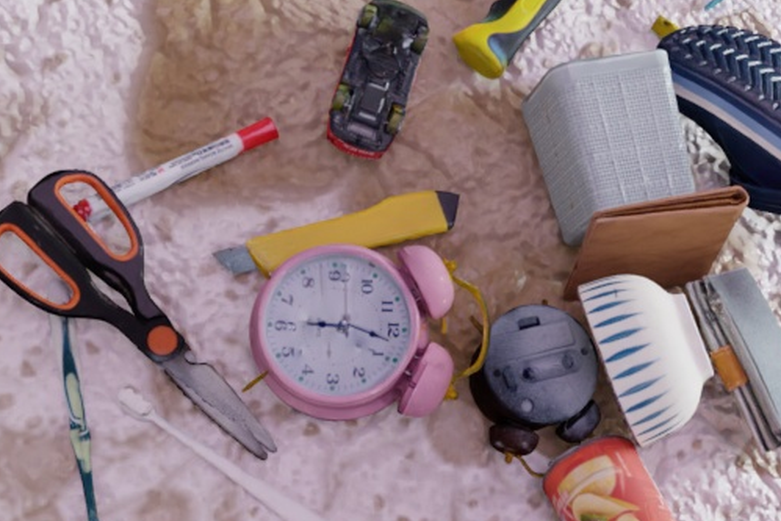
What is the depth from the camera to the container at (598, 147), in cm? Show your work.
Edges: (661, 51), (570, 245)
Physical span across the view ≈ 15.2 cm
Span in the image = √((661 − 570)² + (245 − 51)²) = 214 px
Focal length ≈ 1440 px
Depth = focal length × physical span / span in the image = 1440 × 15.2 / 214 = 102.3 cm
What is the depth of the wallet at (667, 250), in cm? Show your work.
Edges: (565, 297), (747, 194)
Physical span across the view ≈ 14.5 cm
Span in the image = √((747 − 565)² + (297 − 194)²) = 209 px
Depth = focal length × physical span / span in the image = 1440 × 14.5 / 209 = 99.9 cm
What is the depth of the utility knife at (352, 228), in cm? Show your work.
Edges: (218, 262), (459, 203)
Physical span across the view ≈ 16.9 cm
Span in the image = √((459 − 218)² + (262 − 203)²) = 248 px
Depth = focal length × physical span / span in the image = 1440 × 16.9 / 248 = 98.1 cm
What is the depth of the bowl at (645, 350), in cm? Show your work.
Edges: (619, 274), (676, 431)
Physical span across the view ≈ 11.2 cm
Span in the image = √((676 − 619)² + (431 − 274)²) = 167 px
Depth = focal length × physical span / span in the image = 1440 × 11.2 / 167 = 96.6 cm
